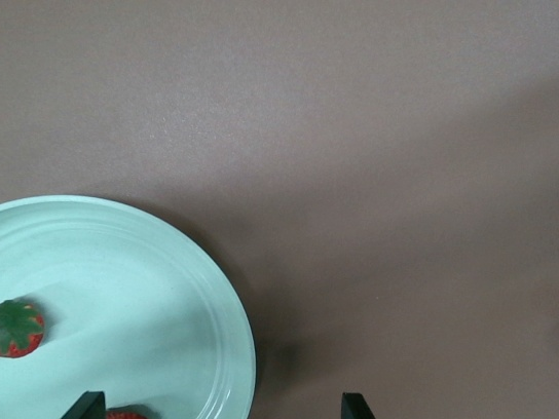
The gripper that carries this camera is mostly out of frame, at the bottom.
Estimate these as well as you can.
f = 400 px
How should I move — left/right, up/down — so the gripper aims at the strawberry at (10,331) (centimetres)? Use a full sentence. 11.5 cm to the left and 1.7 cm up should do it.
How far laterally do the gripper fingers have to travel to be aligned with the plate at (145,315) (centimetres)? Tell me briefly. It's 5.1 cm to the left.
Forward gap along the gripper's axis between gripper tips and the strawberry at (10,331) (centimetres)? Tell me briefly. About 4.3 cm.
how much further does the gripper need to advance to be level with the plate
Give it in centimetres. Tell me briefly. 6.9 cm in the pointing direction.
